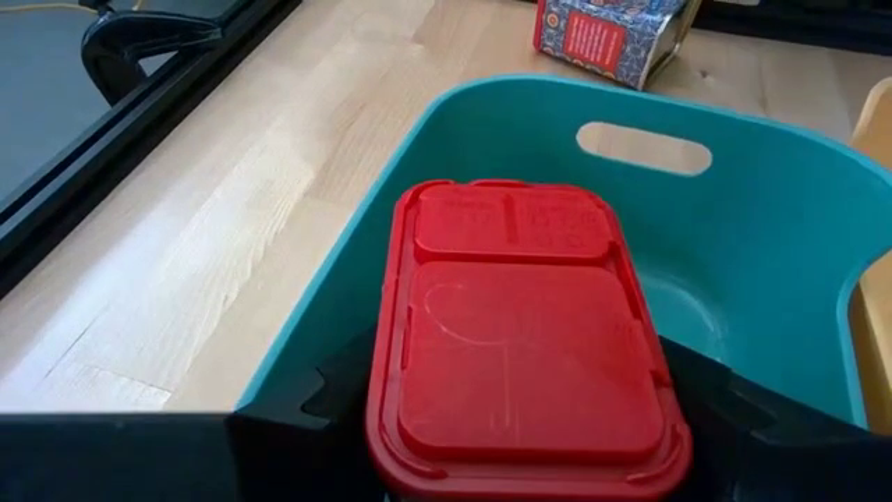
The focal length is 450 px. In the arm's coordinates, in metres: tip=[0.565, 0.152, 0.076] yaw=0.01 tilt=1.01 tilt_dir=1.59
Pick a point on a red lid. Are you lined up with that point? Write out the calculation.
Red lid: at (523, 335)
Where the gripper would land if lowered vertically: (491, 334)
Gap right in the image ~ 0.003 m
Gap up in the image ~ -0.017 m
Image right, in the arm's axes = (cos(yaw), sin(yaw)) = (cos(0.01), sin(0.01)) = (1.000, 0.010)
Image up, in the arm's axes = (-sin(yaw), cos(yaw)) = (-0.010, 1.000)
Move = gap right * image right + gap up * image up = 0.003 * (1.000, 0.010) + (-0.017) * (-0.010, 1.000) = (0.003, -0.017) m
Goal = tip + move = (0.565, 0.152) + (0.003, -0.017) = (0.568, 0.135) m
Length of the move = sqrt(0.003**2 + (-0.017)**2) = 0.017 m
Lined up (within 0.02 m)? 0.017 < 0.02, so yes
